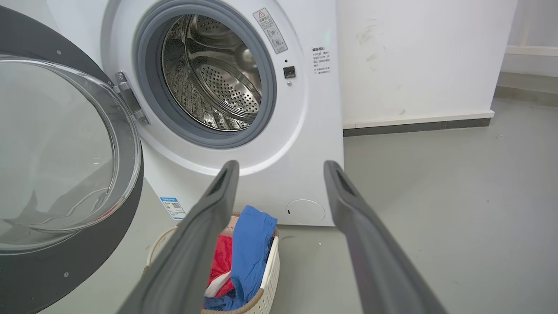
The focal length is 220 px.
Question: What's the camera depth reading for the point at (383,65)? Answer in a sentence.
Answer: It's 90.6 cm away.

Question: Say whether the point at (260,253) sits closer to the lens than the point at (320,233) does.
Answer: yes

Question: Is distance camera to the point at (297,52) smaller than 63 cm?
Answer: yes

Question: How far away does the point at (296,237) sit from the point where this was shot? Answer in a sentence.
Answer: I'd estimate 67.4 cm.

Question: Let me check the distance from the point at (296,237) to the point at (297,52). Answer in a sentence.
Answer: I get 52.6 cm.

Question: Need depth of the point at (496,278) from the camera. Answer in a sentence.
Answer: I'd say 46.8 cm.

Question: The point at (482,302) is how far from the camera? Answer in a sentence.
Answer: It's 43.8 cm away.

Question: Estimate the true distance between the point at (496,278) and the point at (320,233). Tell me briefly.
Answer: Best guess: 42.7 cm.

